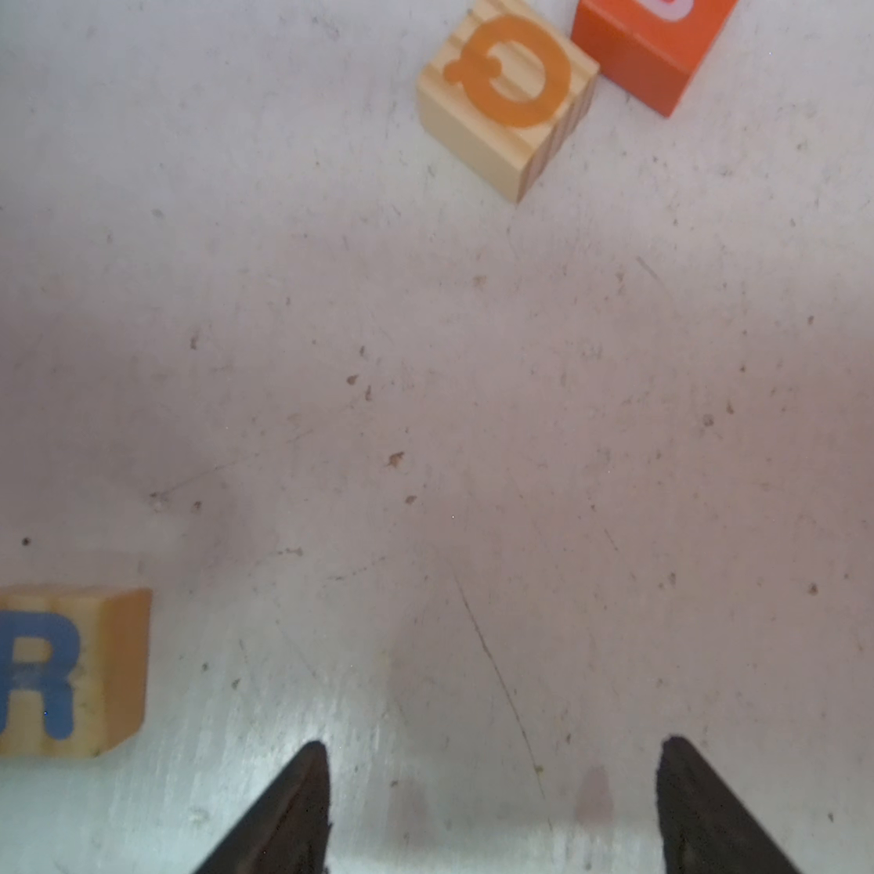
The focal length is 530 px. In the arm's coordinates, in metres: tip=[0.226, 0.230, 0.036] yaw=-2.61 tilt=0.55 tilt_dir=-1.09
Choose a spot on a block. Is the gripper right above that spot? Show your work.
Block: at (53, 648)
Going straight down, the gripper lands at: (500, 710)
Offset right in the picture ≈ -0.094 m
Offset up in the picture ≈ 0.016 m
Picture right, in the arm's axes = (cos(yaw), sin(yaw)) = (cos(-2.61), sin(-2.61)) = (-0.862, -0.507)
Picture up, in the arm's axes = (-sin(yaw), cos(yaw)) = (0.507, -0.862)
Move = offset right × picture right + offset up × picture up = -0.094 × (-0.862, -0.507) + 0.016 × (0.507, -0.862) = (0.089, 0.034) m
New position = tip + move = (0.226, 0.230) + (0.089, 0.034) = (0.315, 0.264) m
Distance to move = √(0.089² + 0.034²) = 0.095 m
Lined up (within 0.02 m)? 0.095 ≥ 0.02, so no
